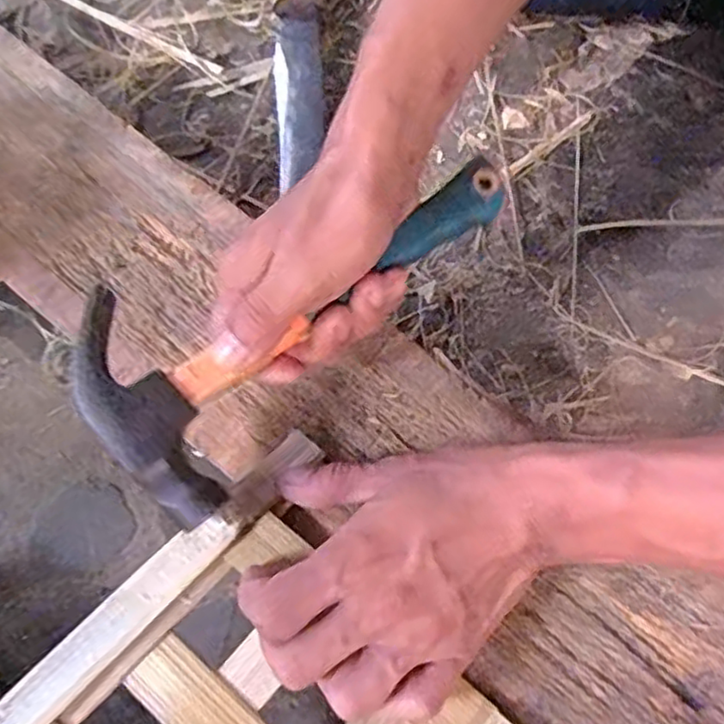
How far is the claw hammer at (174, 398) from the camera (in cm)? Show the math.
Edge pixels: (482, 157), (157, 502)
Actual size across the line of sight ≈ 21.3 cm
Apparent size = sqrt((482 - 157)^2 + (502 - 157)^2) = 474 px
Focal length ≈ 670 px
Depth = focal length * actual size / apparent size = 670 * 21.3 / 474 = 30.1 cm
